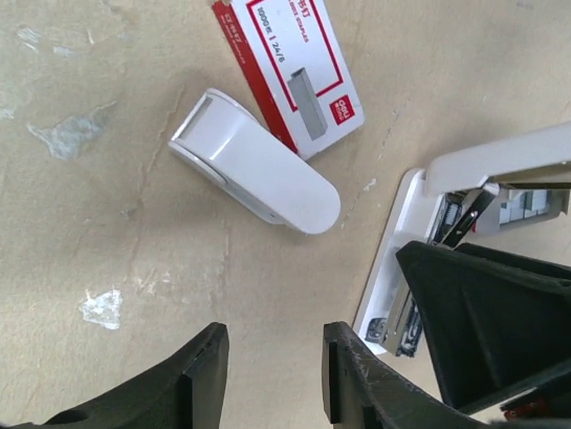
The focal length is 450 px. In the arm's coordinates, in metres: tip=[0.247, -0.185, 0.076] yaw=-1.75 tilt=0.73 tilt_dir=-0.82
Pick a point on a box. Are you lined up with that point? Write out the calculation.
Box: at (277, 30)
Spot straight below the gripper: (217, 276)
Gap right in the image: about 0.021 m
Gap up in the image: about 0.101 m
Image right, in the arm's axes = (cos(yaw), sin(yaw)) = (cos(-1.75), sin(-1.75)) = (-0.178, -0.984)
Image up, in the arm's axes = (-sin(yaw), cos(yaw)) = (0.984, -0.178)
Move = gap right * image right + gap up * image up = 0.021 * (-0.178, -0.984) + 0.101 * (0.984, -0.178) = (0.096, -0.039) m
Target = tip + move = (0.247, -0.185) + (0.096, -0.039) = (0.343, -0.224) m
Length of the move = sqrt(0.096^2 + (-0.039)^2) = 0.104 m
Lined up (within 0.02 m)? 0.104 >= 0.02, so no
